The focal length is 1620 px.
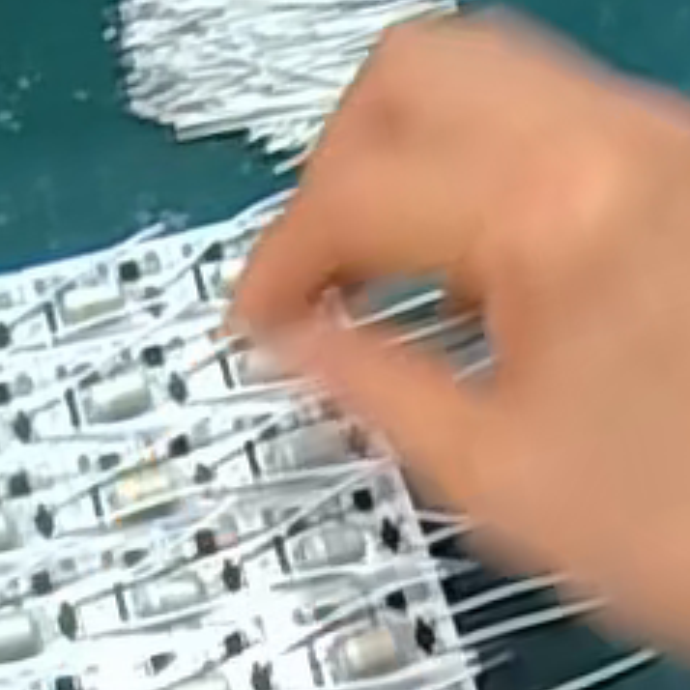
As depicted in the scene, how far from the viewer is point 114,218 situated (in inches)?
15.14

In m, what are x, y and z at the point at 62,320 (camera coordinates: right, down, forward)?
(-0.065, -0.006, 0.370)

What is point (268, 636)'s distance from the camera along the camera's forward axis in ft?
1.121

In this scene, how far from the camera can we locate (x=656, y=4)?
43.0 cm

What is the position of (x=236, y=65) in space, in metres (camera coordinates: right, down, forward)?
(-0.027, -0.069, 0.394)

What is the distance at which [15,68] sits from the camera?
1.315ft

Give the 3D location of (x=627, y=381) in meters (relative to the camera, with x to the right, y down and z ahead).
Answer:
(0.041, 0.005, 0.240)

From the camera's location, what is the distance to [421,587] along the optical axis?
0.348 metres

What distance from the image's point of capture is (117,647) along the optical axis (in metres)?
0.338

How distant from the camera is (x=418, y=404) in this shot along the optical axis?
272mm

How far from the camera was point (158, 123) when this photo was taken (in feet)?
1.296

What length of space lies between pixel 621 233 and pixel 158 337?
0.511 feet

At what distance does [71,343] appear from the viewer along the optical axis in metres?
0.367

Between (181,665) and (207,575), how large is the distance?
0.065ft
